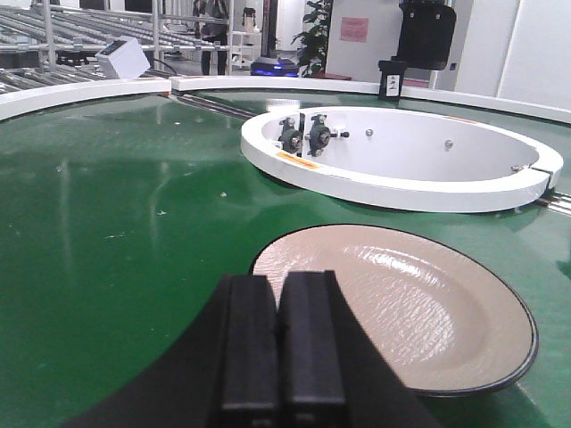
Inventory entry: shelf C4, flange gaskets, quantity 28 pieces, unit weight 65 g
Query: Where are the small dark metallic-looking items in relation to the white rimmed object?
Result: Inside it
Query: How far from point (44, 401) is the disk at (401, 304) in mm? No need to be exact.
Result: ~273 mm
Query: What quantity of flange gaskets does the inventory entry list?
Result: 28 pieces
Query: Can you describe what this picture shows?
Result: A black gripper reaches over a green surface holding a pale rounded disk and a white, high-rimmed tray with small dark items in it, with a bright room behind.
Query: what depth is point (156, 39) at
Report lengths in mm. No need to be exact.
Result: Approximately 2114 mm.
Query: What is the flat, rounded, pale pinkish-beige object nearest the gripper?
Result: A disk or shallow plate
